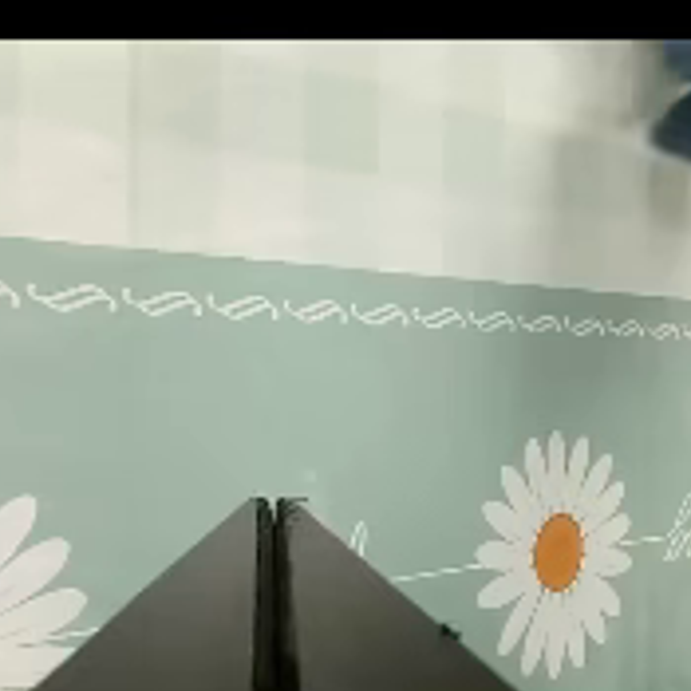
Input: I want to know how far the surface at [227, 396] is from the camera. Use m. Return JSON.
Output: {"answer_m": 0.354}
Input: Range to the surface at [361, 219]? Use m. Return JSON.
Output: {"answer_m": 0.398}
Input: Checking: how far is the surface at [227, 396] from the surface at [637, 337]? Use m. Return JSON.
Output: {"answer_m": 0.258}
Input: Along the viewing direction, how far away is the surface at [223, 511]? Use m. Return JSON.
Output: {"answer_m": 0.350}
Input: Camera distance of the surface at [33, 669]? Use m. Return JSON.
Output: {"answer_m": 0.301}
